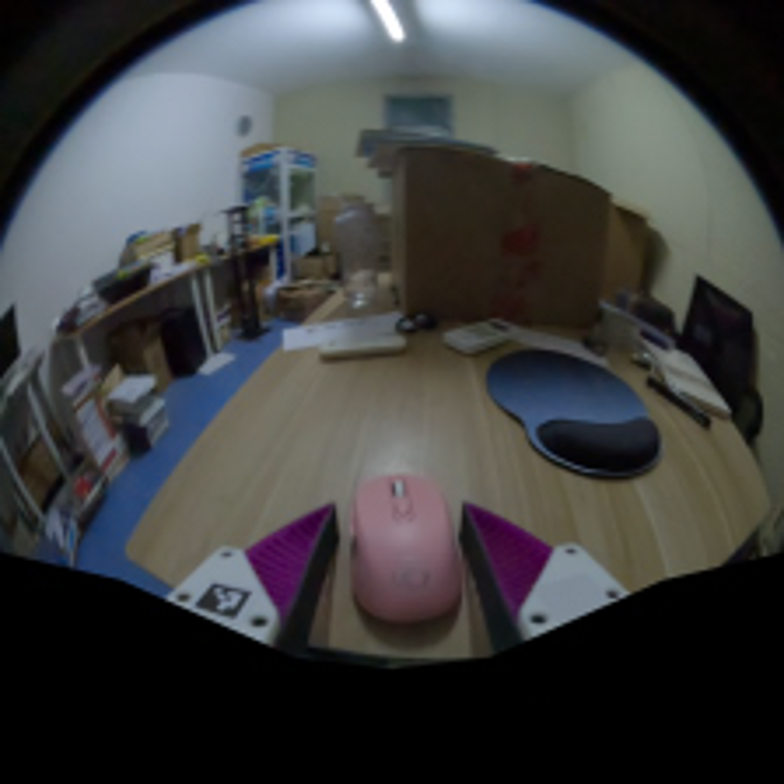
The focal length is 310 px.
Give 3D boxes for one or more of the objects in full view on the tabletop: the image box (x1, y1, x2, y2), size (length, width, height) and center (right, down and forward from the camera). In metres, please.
- pink computer mouse: [350, 476, 462, 623], [0.095, 0.059, 0.038], [0.007, 0.092, 0.165] m

